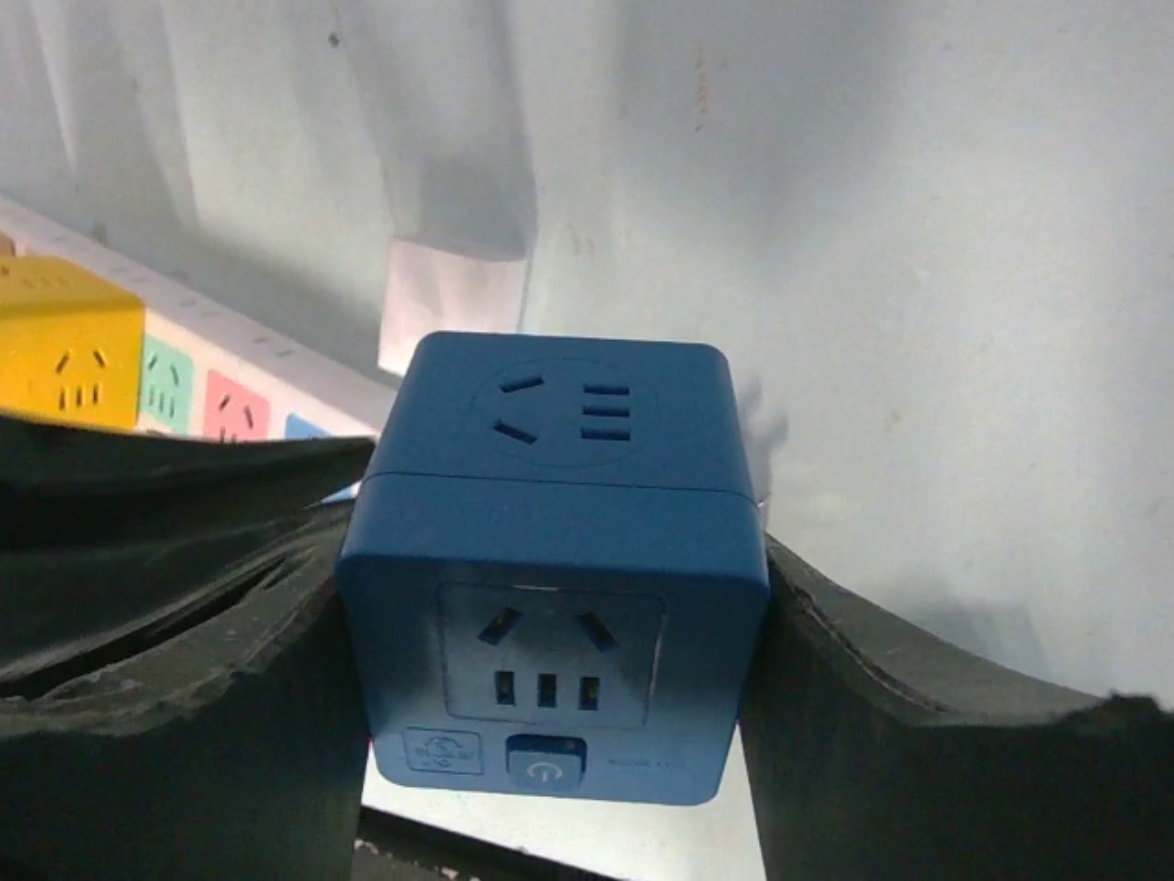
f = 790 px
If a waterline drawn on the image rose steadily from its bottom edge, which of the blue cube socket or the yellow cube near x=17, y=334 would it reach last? the yellow cube
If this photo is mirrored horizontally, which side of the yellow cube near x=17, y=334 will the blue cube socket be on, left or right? left
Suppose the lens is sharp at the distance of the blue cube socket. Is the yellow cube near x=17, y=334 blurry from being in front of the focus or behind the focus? behind the focus
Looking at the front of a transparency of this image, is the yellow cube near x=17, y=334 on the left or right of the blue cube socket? left
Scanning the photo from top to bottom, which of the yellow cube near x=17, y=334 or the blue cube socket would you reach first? the yellow cube
